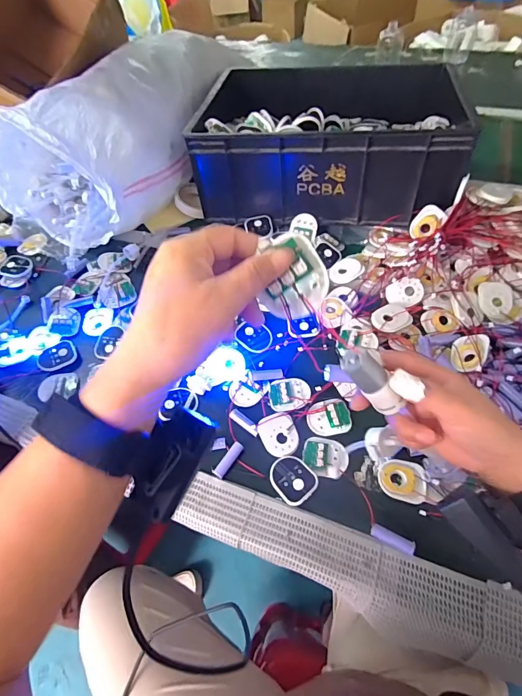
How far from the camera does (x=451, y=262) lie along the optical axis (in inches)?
24.68

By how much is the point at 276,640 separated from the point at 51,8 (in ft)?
4.78

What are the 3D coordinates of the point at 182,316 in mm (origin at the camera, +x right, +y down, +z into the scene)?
(-42, -17, 209)

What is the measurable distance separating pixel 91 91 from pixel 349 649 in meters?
0.95

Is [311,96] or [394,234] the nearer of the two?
[394,234]

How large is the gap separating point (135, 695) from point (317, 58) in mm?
1724

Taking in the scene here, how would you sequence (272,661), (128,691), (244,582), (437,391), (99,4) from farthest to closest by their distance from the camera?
(244,582) > (99,4) > (272,661) > (128,691) > (437,391)

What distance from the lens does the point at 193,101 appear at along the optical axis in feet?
2.59

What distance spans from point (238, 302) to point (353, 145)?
1.707ft

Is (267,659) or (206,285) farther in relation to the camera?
(267,659)

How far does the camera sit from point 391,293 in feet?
2.03

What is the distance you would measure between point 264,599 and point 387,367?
928 millimetres

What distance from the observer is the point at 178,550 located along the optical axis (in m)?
1.08

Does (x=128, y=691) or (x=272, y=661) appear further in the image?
(x=272, y=661)

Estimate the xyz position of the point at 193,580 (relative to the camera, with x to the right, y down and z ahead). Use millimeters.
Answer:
(-178, 616, 1021)

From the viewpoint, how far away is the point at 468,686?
43.1 cm

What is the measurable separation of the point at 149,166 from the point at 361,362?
24.00 inches

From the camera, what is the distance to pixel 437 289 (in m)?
0.62

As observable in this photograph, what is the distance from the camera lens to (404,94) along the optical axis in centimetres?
82.6

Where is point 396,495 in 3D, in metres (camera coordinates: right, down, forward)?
(0.166, 0.181, 0.470)

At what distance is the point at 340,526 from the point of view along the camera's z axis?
46.4 cm

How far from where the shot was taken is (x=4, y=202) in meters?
0.74

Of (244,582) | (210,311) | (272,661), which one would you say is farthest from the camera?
(244,582)
